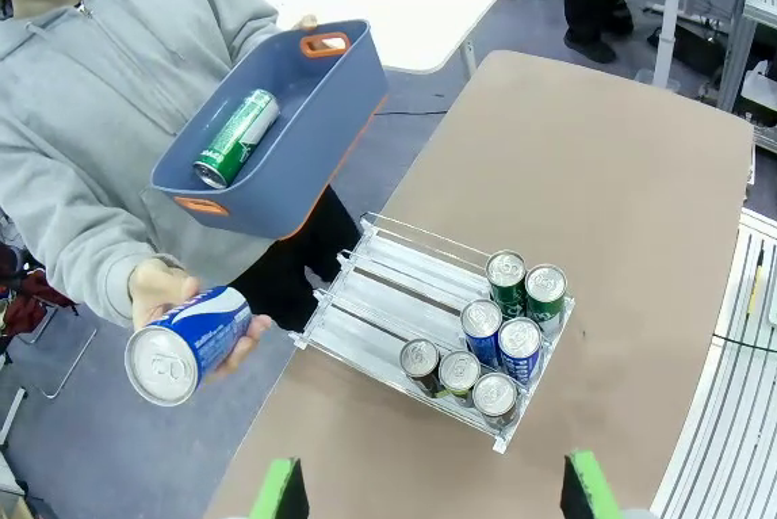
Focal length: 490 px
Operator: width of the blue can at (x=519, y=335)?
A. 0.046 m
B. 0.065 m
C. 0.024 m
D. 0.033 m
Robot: A. 0.046 m
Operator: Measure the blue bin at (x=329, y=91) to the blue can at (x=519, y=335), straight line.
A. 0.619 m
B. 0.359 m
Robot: B. 0.359 m
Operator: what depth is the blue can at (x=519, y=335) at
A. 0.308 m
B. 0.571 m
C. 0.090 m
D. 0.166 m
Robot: B. 0.571 m
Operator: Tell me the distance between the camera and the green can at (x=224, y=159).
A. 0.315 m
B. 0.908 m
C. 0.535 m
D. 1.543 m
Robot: C. 0.535 m
